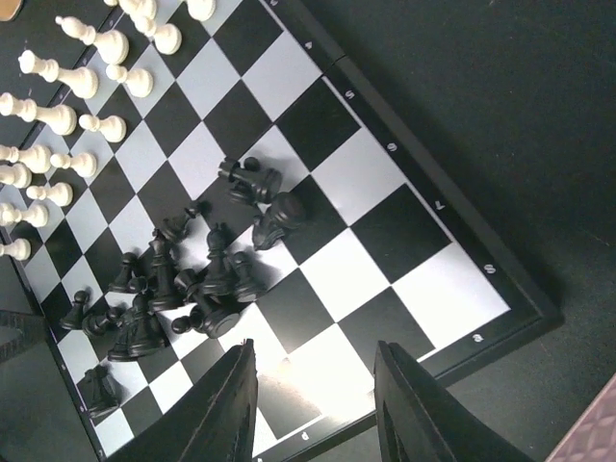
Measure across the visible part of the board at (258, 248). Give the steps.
Real span ~ 21.8 cm
Opposite edges: (160, 54), (350, 427)
Span in the image = sqrt((350 - 160)**2 + (427 - 54)**2) = 419 px
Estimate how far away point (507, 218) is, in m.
0.154
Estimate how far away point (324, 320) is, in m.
0.172
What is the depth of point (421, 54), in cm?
16.7
